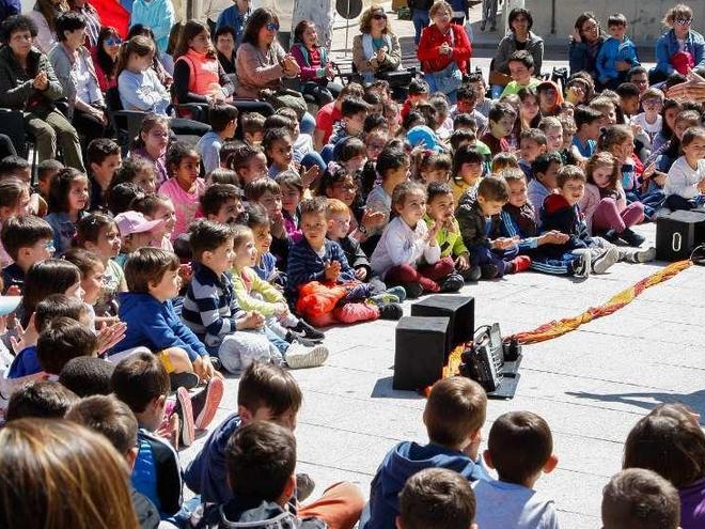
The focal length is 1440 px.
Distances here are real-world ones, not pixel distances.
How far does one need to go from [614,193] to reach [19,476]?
9299mm

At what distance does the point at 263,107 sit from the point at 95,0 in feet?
7.20

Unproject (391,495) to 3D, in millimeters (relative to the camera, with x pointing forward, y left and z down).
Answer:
(4472, -121, 715)

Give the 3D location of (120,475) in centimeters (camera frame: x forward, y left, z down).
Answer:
(202, 32, 29)

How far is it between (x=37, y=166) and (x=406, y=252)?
2504 millimetres

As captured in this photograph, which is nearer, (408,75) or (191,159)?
(191,159)

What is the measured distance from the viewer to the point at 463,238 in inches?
377

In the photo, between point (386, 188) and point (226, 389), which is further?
point (386, 188)

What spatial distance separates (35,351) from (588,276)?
16.5 ft

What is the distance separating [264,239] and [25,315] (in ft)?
6.42

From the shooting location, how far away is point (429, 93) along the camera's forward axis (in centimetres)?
1460

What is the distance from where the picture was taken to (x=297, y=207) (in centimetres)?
920

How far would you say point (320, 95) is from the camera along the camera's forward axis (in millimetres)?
13431

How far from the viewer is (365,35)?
14953 mm

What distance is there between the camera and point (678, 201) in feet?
37.5

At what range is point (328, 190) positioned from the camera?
928cm

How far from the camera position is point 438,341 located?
6885mm

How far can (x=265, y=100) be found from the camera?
486 inches

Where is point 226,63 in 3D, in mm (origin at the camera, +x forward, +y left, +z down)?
(12840, 1116, -1786)

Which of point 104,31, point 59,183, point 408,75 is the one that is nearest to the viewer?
point 59,183

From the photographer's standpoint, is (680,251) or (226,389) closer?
(226,389)

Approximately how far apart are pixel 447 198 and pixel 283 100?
3.53m

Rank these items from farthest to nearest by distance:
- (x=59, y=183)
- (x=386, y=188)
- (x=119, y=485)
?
(x=386, y=188) > (x=59, y=183) > (x=119, y=485)
